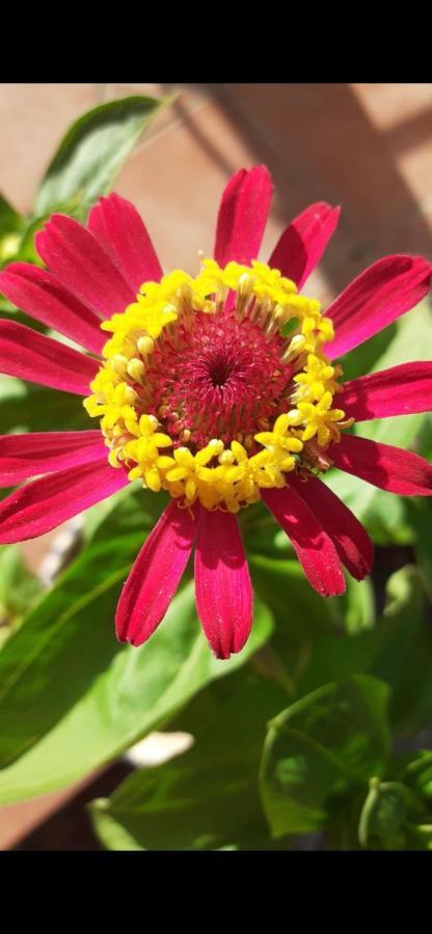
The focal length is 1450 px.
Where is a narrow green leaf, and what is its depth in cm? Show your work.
Position in the image: (323, 751)
Endpoints: (269, 824), (377, 681)
Size in pixels = sqrt((377 - 269)^2 + (824 - 681)^2) = 179 px
Physical size ≈ 2.5 cm
Depth = focal length * physical size / size in pixels = 1450 * 2.5 / 179 = 20.3 cm
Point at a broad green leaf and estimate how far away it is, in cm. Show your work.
Position in the image: (199, 778)
Endpoints: (120, 849), (276, 687)
Size in pixels = sqrt((276 - 120)^2 + (849 - 687)^2) = 225 px
Physical size ≈ 3.4 cm
Depth = focal length * physical size / size in pixels = 1450 * 3.4 / 225 = 21.9 cm
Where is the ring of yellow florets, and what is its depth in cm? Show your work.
Position in the image: (217, 459)
Endpoints: (109, 452), (329, 322)
Size in pixels = sqrt((329 - 109)^2 + (452 - 322)^2) = 256 px
Physical size ≈ 3.2 cm
Depth = focal length * physical size / size in pixels = 1450 * 3.2 / 256 = 18.1 cm
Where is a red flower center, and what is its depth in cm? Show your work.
Position in the image: (216, 380)
Endpoints: (139, 394), (291, 367)
Size in pixels = sqrt((291 - 139)^2 + (394 - 367)^2) = 154 px
Physical size ≈ 1.9 cm
Depth = focal length * physical size / size in pixels = 1450 * 1.9 / 154 = 17.9 cm
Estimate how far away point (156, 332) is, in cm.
18.0
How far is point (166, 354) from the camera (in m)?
0.18
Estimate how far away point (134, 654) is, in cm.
20.1
